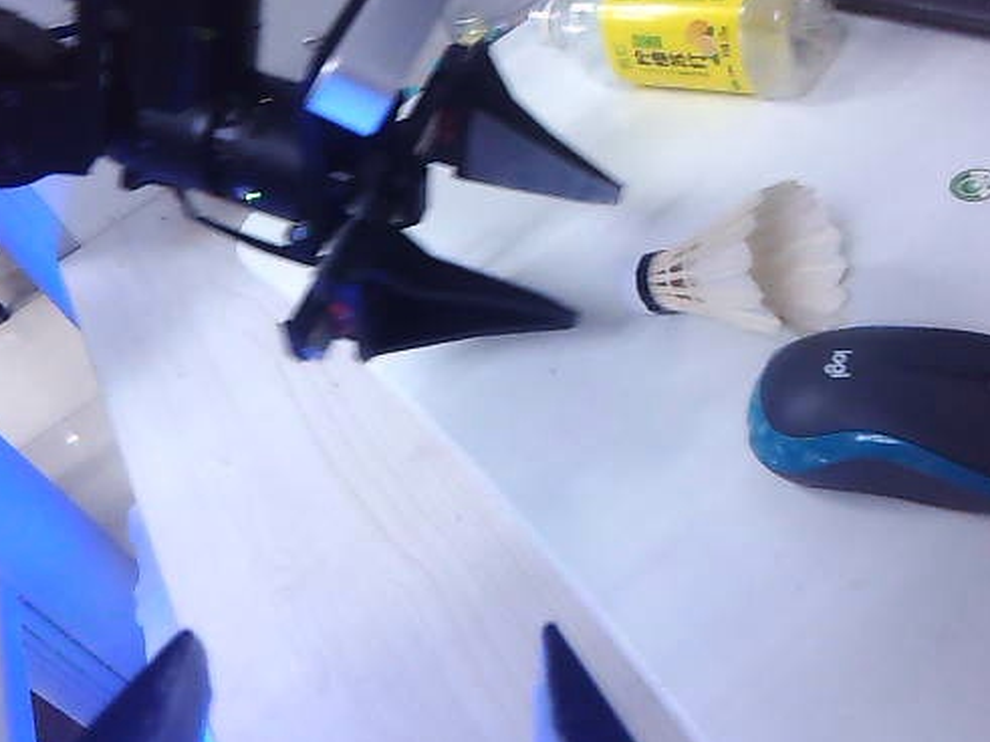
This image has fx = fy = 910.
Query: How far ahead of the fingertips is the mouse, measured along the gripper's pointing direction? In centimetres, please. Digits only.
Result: 15.1
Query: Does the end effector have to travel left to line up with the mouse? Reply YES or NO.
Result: NO.
